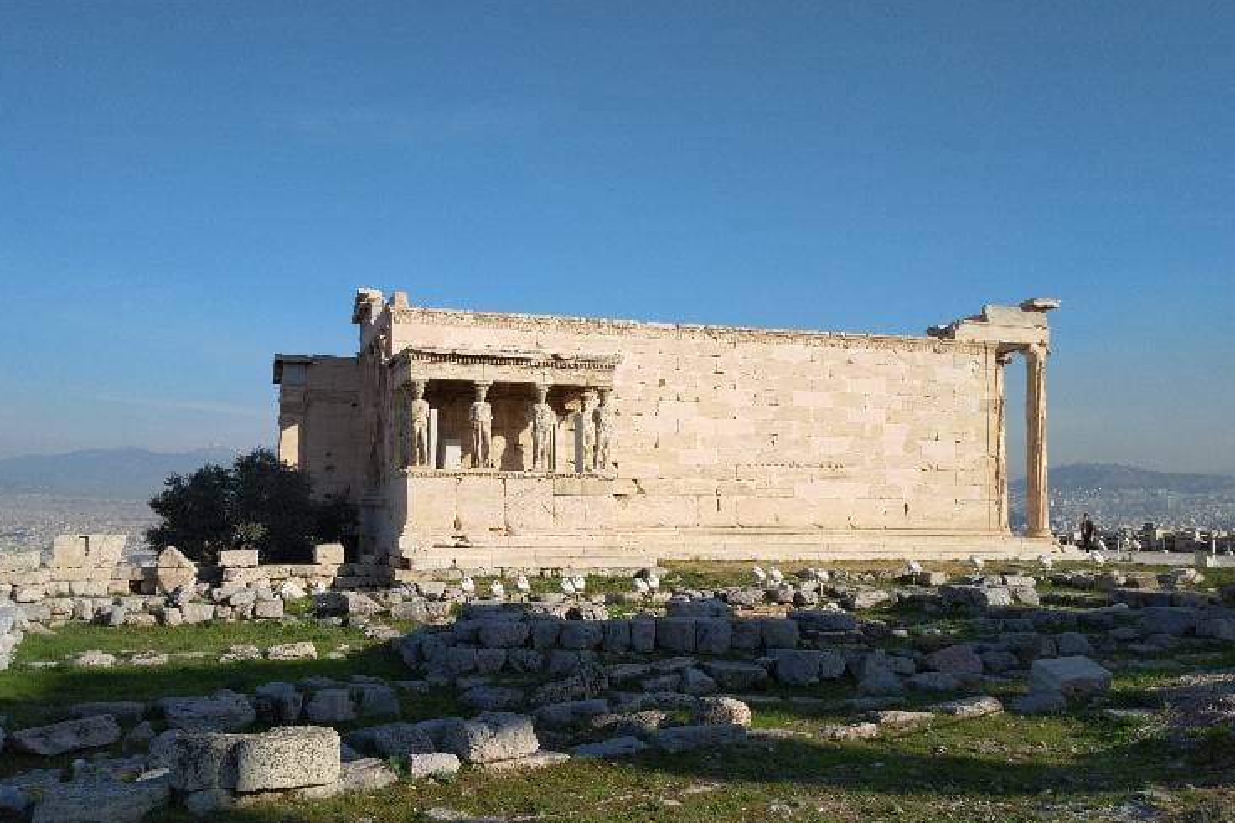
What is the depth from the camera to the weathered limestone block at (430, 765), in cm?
769.9
